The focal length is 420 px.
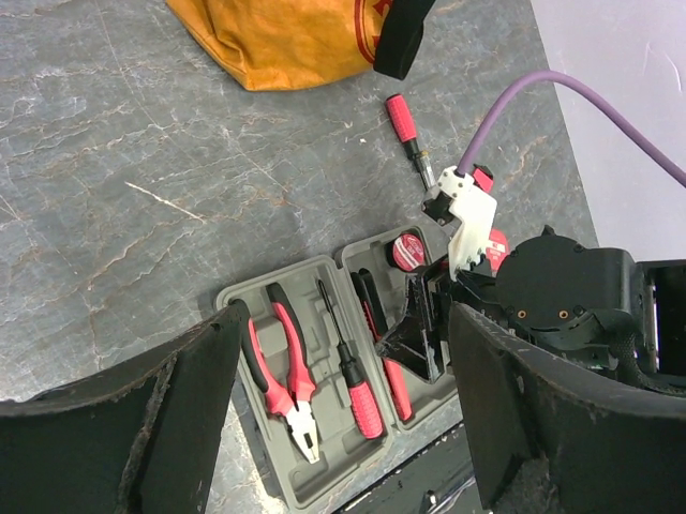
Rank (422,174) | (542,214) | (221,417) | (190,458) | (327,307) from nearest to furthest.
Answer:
(190,458), (221,417), (327,307), (422,174), (542,214)

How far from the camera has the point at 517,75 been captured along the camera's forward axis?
0.705m

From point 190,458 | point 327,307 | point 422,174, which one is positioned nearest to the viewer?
point 190,458

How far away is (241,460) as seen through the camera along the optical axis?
351 mm

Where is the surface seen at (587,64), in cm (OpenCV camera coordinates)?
(43.2, -35.1, 75.3)

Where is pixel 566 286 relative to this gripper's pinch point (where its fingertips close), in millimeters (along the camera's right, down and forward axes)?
(120, -4, 79)

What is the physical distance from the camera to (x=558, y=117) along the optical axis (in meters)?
0.766

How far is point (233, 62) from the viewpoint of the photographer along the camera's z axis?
379 mm

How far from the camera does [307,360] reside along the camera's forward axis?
1.265 feet

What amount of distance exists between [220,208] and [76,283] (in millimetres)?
127

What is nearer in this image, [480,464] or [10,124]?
[480,464]

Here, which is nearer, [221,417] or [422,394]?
[221,417]

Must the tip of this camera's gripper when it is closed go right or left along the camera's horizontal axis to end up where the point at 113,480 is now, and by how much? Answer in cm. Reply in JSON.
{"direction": "left", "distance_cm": 3.7}

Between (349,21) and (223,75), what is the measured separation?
0.128m

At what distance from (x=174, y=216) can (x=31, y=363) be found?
14.4 centimetres

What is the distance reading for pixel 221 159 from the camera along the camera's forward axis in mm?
383

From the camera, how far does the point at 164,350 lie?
0.100 meters

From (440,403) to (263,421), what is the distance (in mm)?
215

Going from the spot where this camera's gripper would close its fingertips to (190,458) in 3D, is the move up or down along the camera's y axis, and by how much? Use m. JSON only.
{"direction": "down", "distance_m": 0.029}

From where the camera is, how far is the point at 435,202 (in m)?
0.326

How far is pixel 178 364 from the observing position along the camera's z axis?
93 millimetres

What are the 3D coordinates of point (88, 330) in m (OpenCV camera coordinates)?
(-0.191, 0.053, 0.304)

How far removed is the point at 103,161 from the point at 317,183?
0.195 m

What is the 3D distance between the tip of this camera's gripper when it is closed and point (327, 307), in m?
0.259

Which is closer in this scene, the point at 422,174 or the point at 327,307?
the point at 327,307

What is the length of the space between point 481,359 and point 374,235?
364 mm

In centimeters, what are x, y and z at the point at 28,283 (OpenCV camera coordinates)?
(-22.3, 1.7, 28.8)
